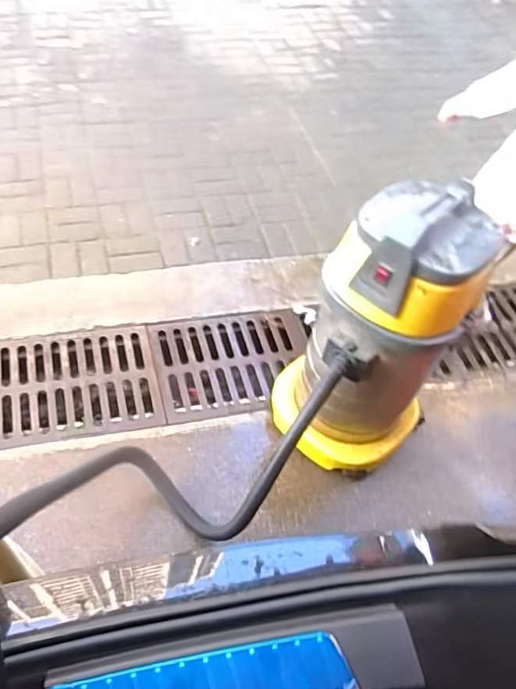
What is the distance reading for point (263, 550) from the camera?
0.62 meters

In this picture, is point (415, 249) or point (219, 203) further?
point (219, 203)

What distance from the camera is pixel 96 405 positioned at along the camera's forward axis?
1.70 m

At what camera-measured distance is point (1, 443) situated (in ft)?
4.47

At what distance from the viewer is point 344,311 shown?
1.14m

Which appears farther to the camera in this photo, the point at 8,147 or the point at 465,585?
the point at 8,147

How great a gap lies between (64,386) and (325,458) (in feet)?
2.58

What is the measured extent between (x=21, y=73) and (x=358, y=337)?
2203 millimetres

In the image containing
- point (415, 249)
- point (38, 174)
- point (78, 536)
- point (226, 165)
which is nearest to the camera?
point (415, 249)

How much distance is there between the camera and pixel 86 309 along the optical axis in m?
1.69

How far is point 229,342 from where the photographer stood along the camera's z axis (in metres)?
1.74

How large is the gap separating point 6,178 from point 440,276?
170.7 cm

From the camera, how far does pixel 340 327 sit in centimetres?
119.4

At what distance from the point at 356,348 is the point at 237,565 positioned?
0.64 meters

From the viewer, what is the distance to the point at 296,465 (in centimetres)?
143.5

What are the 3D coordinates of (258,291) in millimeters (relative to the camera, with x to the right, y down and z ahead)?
(-7, -162, 1849)

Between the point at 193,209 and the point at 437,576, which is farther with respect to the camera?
the point at 193,209

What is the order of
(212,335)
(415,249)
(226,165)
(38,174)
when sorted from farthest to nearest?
(226,165), (38,174), (212,335), (415,249)

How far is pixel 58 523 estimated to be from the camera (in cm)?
123.0

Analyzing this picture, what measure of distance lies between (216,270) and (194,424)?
1.928ft

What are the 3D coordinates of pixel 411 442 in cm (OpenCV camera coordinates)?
(42.9, 28.8, 151.3)

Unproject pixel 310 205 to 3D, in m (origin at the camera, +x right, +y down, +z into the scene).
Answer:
(0.180, -0.494, 2.108)

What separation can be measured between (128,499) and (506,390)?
3.742 feet
